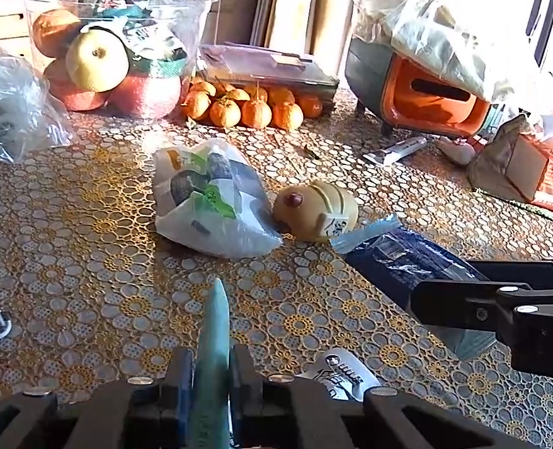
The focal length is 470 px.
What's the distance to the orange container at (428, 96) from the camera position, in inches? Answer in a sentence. The camera sees the orange container at (428, 96) at a depth of 23.5 inches.
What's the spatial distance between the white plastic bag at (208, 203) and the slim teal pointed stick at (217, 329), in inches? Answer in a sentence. As the crow flies, the white plastic bag at (208, 203) to the slim teal pointed stick at (217, 329) is 8.0 inches.
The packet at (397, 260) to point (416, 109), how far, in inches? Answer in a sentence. The distance separating the packet at (397, 260) and point (416, 109) is roughly 17.2 inches.
